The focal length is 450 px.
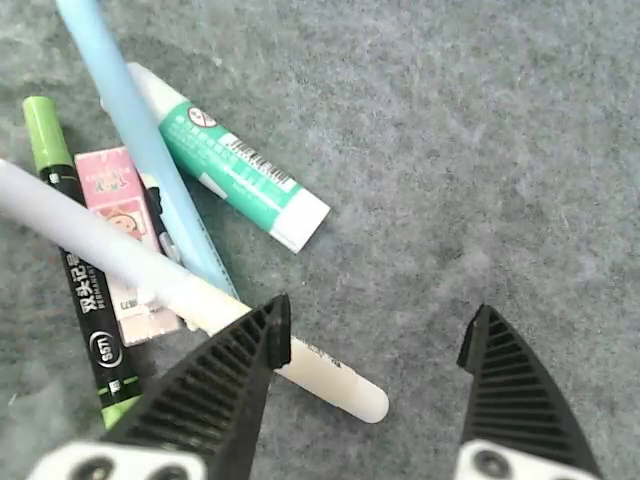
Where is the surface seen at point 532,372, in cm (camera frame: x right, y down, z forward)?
(4.6, 3.0, 10.2)

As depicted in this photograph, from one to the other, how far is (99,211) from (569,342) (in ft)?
0.56

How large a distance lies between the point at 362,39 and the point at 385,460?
160 mm

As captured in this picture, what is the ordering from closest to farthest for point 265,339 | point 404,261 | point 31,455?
point 265,339 → point 31,455 → point 404,261

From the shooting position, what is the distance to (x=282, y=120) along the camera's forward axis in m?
0.17

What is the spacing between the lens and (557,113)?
0.649 feet

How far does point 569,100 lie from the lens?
0.20 meters

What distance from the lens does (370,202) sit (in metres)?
0.17

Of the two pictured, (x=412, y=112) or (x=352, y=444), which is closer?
(x=352, y=444)

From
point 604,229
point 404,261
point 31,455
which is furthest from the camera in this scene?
point 604,229

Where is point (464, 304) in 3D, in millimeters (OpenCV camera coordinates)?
(50, 24, 167)

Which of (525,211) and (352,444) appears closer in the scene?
(352,444)

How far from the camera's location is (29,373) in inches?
5.27

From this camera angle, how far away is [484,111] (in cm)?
19.0

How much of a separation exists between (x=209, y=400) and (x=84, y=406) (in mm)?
71

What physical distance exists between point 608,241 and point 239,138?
0.509 feet

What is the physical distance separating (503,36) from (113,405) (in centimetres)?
20.9

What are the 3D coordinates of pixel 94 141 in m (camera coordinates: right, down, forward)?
(-0.080, -0.034, 0.155)

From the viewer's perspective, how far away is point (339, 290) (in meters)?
0.16

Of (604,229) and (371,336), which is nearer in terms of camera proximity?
(371,336)

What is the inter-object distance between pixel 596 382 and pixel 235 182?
0.15 metres

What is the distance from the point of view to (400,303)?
0.16 meters

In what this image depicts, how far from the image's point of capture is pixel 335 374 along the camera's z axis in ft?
0.46
